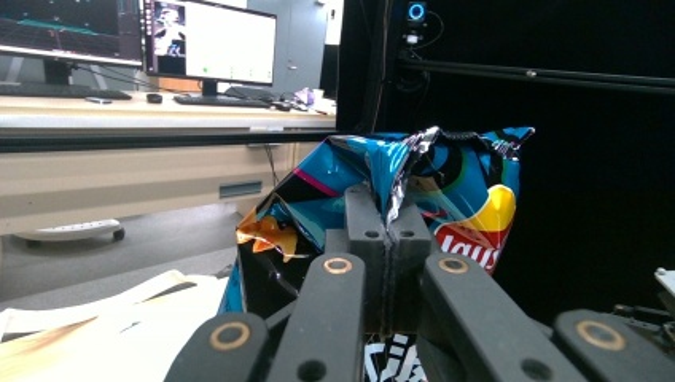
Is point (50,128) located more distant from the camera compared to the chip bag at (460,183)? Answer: Yes
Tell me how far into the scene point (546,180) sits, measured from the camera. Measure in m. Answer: 1.151 m
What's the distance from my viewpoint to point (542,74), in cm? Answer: 106.9 cm
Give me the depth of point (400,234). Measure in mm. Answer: 84 mm
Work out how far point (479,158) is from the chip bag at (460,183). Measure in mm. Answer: 12 mm
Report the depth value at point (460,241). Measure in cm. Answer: 13.2 cm
